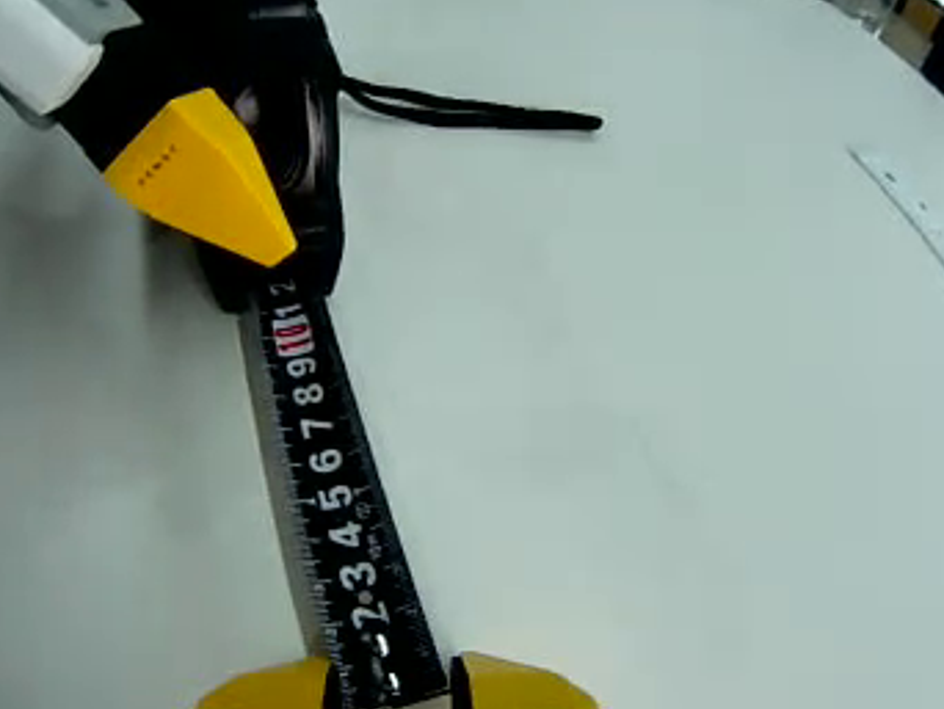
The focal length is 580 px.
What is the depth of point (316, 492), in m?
0.133
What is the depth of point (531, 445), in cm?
15.7
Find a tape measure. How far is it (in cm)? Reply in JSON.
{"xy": [340, 536], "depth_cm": 12.7}
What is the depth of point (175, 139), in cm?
11.2
